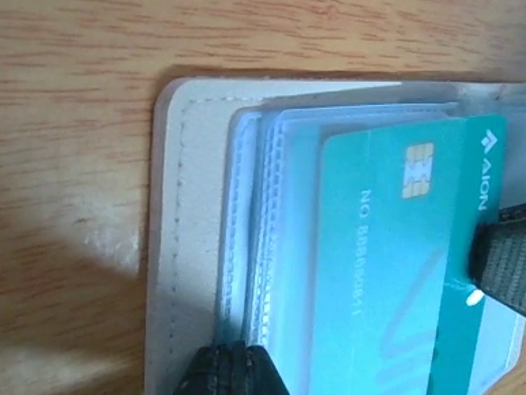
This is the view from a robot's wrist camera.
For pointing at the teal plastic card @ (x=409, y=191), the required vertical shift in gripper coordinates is up.
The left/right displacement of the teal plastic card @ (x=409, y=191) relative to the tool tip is 35 mm right.
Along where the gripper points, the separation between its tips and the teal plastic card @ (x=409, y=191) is 25 mm.
